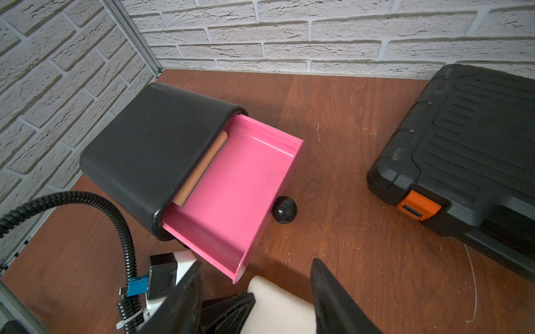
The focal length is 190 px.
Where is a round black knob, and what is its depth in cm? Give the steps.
Position in the image: (285, 206)
Opposite edges: (279, 222), (290, 198)
Apparent size = √((290 − 279)² + (222 − 198)²) = 26 px
True size ≈ 3.3 cm
Distance from the camera = focal length × true size ÷ apparent size = 190 × 3.3 ÷ 26 = 24.1 cm
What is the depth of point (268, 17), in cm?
44.8
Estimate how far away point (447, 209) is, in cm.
23.8
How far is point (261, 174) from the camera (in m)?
0.264
